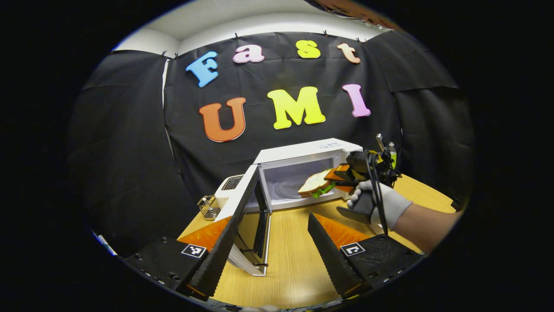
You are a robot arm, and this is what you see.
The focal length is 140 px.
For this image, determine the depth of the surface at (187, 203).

Its depth is about 76.4 cm.

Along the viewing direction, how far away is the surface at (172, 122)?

It's 70.2 cm away.

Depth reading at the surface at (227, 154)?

Close to 79.8 cm.

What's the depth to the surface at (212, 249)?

Looks like 7.2 cm.

